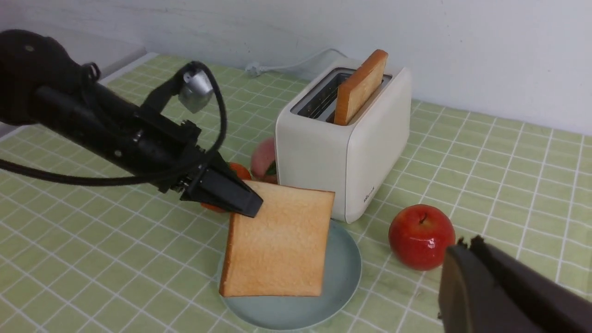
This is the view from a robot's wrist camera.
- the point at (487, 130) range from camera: 77.0 centimetres
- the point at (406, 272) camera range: 54.4 centimetres
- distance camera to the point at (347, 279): 53.6 centimetres
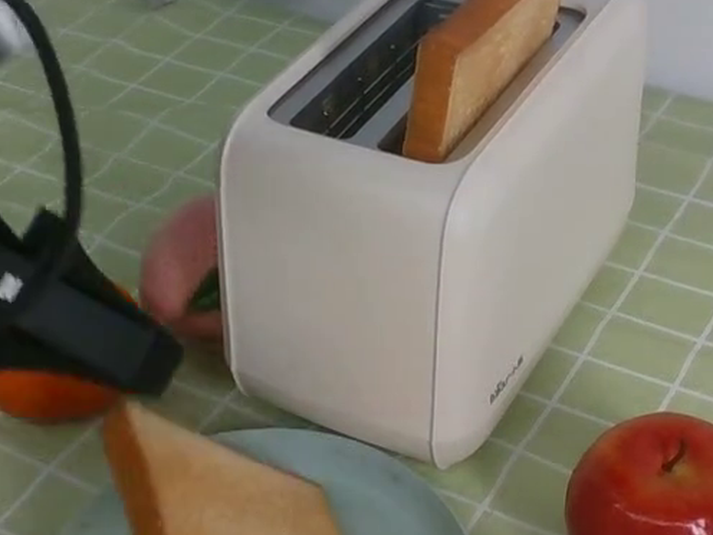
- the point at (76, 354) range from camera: 42.3 centimetres
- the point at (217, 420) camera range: 64.6 centimetres
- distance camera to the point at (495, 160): 51.9 centimetres
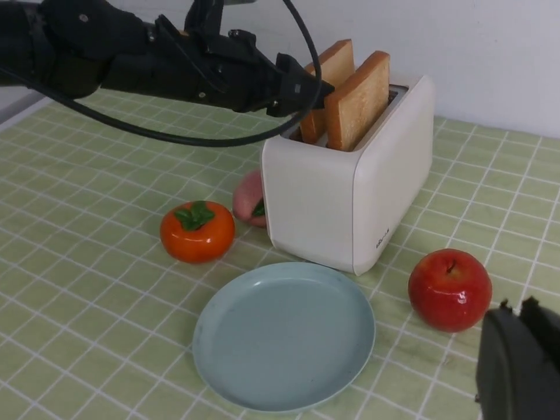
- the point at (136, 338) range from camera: 58.7 centimetres
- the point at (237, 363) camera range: 53.3 centimetres
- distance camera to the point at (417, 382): 49.5 centimetres
